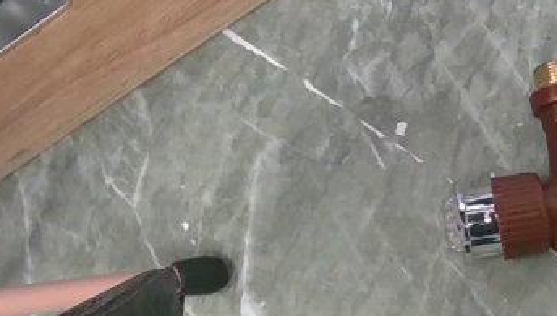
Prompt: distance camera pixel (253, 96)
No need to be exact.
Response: roughly 40 cm

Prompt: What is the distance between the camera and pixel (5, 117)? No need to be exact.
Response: roughly 44 cm

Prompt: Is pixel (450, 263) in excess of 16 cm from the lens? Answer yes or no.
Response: yes

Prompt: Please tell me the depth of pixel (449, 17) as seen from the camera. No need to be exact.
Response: roughly 37 cm

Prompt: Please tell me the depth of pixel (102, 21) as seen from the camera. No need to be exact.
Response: roughly 44 cm

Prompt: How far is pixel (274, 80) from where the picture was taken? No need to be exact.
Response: roughly 40 cm

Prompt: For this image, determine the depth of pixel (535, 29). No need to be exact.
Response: roughly 34 cm

